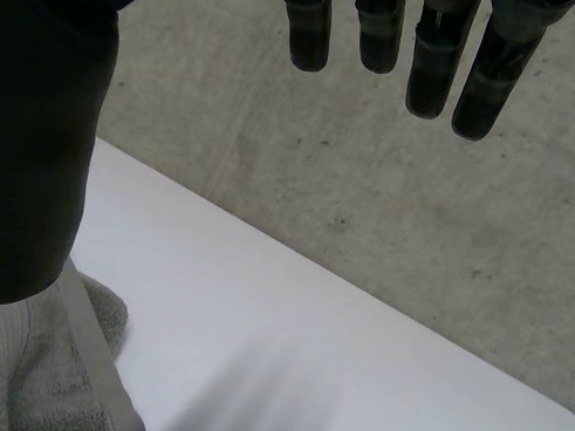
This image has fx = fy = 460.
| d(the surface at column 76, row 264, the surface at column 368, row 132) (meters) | 0.412 |
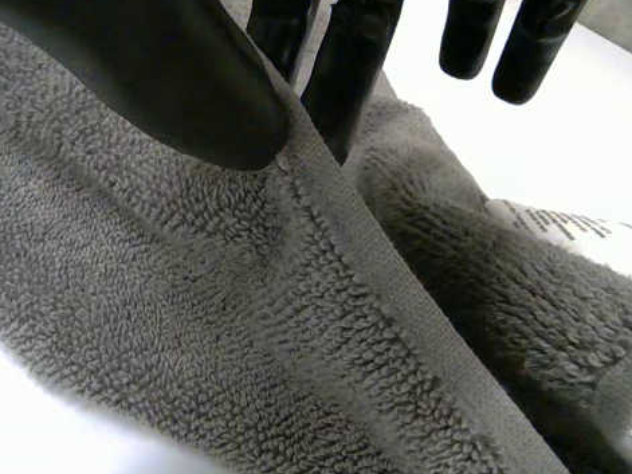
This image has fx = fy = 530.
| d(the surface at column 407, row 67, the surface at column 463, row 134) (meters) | 0.089 |
